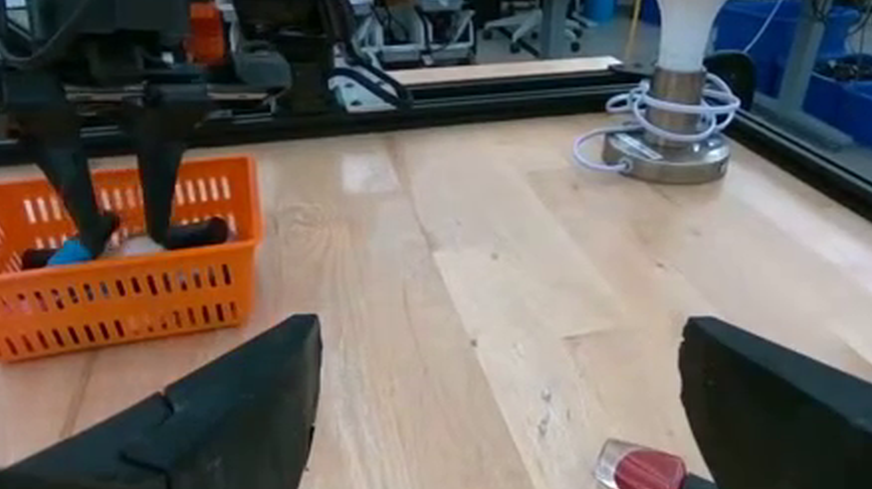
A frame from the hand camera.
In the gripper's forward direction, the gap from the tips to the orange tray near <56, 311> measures 171 mm.
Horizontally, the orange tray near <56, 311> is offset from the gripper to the left.
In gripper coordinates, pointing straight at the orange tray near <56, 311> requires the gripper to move down.
